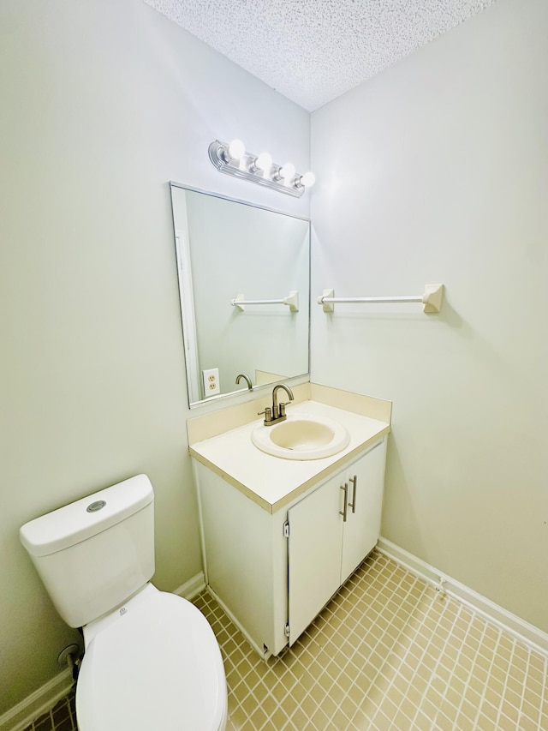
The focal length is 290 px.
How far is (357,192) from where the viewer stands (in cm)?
145

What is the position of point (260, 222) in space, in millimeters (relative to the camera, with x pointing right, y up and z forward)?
(-69, 747, 1509)

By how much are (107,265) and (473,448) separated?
1.64m

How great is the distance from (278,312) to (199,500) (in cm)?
109

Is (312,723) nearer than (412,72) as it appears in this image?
Yes

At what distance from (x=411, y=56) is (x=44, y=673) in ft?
9.16

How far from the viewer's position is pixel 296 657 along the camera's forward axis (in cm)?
120

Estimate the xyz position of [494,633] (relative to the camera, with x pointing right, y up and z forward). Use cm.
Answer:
(97, -118, 127)

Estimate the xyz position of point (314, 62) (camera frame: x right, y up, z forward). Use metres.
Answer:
(0.18, 1.30, 1.25)

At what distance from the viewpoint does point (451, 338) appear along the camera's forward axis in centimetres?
124

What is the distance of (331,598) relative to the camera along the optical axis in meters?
1.46

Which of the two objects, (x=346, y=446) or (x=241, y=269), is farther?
(x=241, y=269)

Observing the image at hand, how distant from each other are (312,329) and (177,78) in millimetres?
1272

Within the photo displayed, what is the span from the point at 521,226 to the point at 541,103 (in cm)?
38

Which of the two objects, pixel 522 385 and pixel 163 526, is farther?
pixel 163 526

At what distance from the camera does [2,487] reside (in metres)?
0.90

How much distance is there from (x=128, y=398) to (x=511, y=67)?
5.88ft

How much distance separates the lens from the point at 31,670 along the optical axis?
3.40ft

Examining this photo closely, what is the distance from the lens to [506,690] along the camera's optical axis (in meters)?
1.08

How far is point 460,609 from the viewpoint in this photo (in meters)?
1.38

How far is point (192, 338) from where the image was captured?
1300 millimetres
